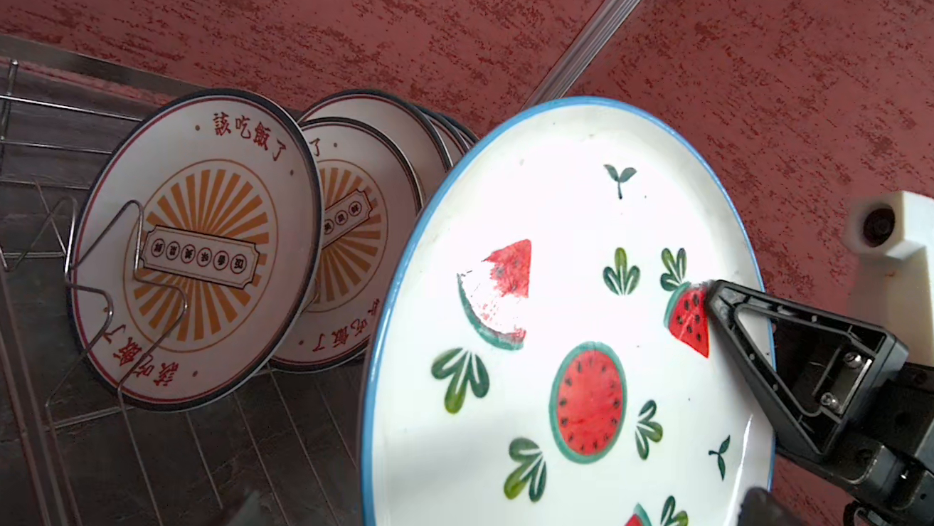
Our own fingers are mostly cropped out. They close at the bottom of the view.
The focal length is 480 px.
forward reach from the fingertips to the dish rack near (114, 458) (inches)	5.3
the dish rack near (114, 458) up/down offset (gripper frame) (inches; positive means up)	-5.4
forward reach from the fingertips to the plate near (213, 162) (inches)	9.2
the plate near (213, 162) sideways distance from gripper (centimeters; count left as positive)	17.8
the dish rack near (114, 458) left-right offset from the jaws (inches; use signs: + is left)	8.6
